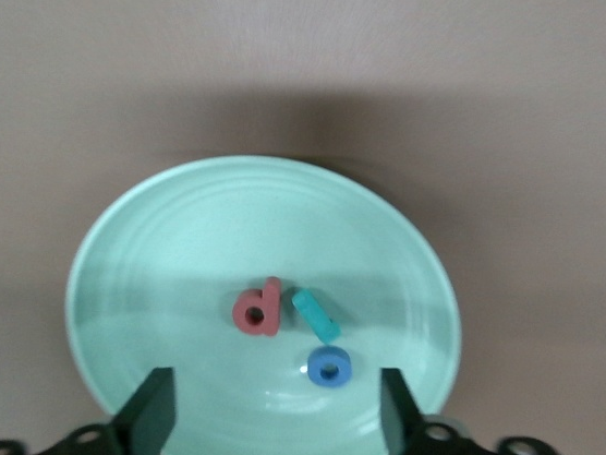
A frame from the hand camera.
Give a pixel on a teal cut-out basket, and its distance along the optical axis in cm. I'd need a view that shows the teal cut-out basket, and this one doesn't.
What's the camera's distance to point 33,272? 23.6 centimeters.
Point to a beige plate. This image doesn't seem to have a beige plate in it.
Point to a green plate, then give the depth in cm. 171,240, 21.6 centimeters
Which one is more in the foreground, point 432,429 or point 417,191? Point 432,429.
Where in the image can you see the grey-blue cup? I can't answer that: there isn't a grey-blue cup in the photo.
